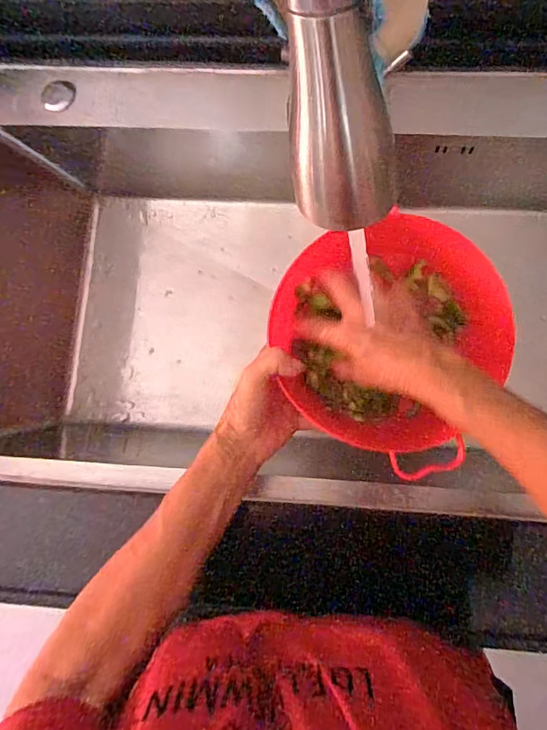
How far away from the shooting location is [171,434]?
68.6cm

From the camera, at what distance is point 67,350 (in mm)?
711

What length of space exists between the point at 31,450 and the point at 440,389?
0.54m

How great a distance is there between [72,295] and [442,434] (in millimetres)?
558

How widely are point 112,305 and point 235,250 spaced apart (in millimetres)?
200

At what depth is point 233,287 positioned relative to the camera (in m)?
0.68

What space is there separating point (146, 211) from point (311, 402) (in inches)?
17.10

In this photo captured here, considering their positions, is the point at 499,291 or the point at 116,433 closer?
the point at 499,291

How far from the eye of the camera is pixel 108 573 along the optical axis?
37.1cm

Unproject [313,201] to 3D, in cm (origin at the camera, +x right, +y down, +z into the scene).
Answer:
(2.0, -8.0, 20.8)

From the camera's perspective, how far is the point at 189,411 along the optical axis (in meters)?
0.69

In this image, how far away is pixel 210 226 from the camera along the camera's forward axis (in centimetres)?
67.3

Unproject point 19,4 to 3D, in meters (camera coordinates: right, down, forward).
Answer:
(-0.275, -0.401, 0.498)

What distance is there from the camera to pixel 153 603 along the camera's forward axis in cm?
37.0

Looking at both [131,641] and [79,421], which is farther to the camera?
[79,421]

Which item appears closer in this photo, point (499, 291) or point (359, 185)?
point (359, 185)

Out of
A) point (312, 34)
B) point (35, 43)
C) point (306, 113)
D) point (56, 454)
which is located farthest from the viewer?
point (56, 454)

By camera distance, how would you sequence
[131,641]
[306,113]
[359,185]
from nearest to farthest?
[306,113] < [359,185] < [131,641]

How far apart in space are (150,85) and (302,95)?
0.42m

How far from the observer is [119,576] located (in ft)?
1.21

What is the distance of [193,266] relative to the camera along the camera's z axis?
685mm

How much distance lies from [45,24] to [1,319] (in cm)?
34.9

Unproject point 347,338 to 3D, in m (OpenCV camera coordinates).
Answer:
(0.067, -0.026, 0.389)
